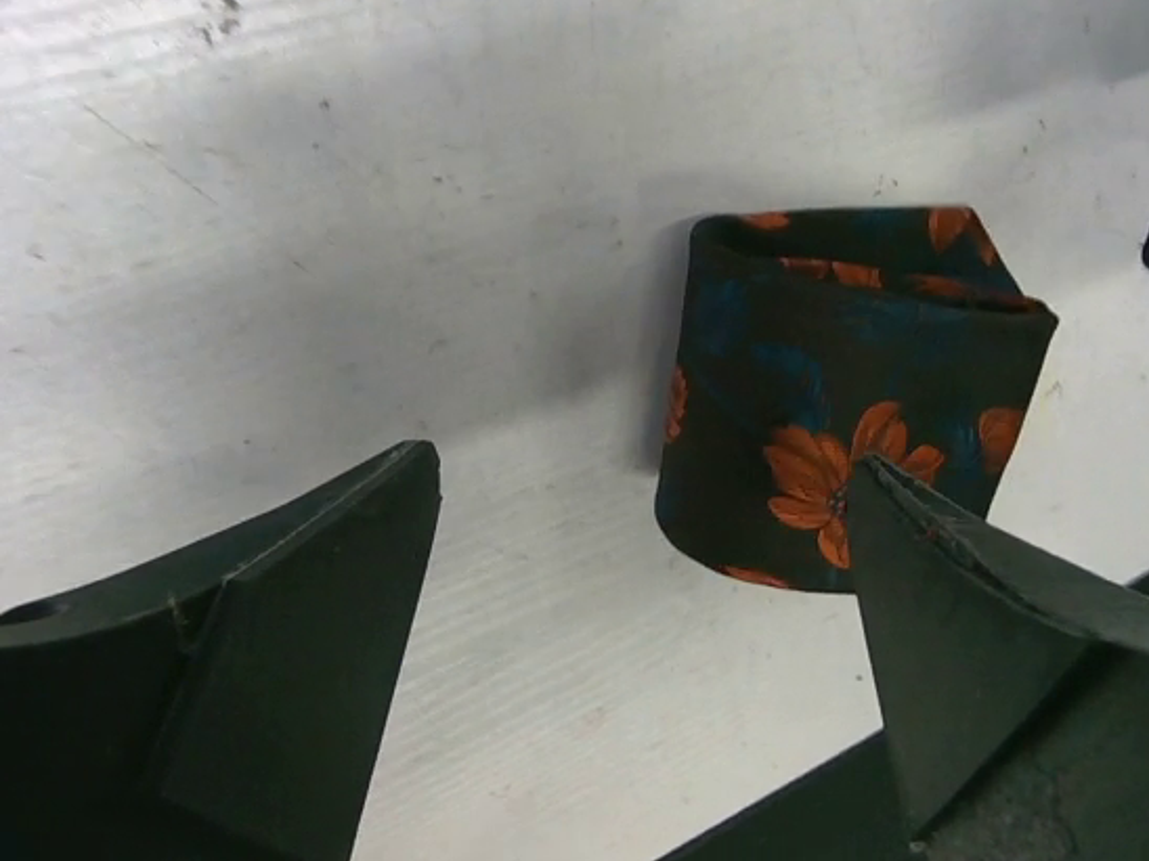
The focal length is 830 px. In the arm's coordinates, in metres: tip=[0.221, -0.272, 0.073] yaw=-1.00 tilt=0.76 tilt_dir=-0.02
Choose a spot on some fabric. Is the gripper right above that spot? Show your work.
Fabric: pixel (850, 332)
Going straight down, the gripper lands at: (536, 381)
Error right in the image ~ 0.047 m
Error up in the image ~ 0.020 m
Image right, in the arm's axes = (cos(yaw), sin(yaw)) = (cos(-1.00), sin(-1.00)) = (0.540, -0.841)
Image up, in the arm's axes = (-sin(yaw), cos(yaw)) = (0.841, 0.540)
Move = error right * image right + error up * image up = 0.047 * (0.540, -0.841) + 0.020 * (0.841, 0.540) = (0.042, -0.029) m
Target = tip + move = (0.221, -0.272) + (0.042, -0.029) = (0.263, -0.301) m
Length of the move = sqrt(0.042**2 + (-0.029)**2) = 0.051 m
Lined up (within 0.02 m)? 0.051 >= 0.02, so no
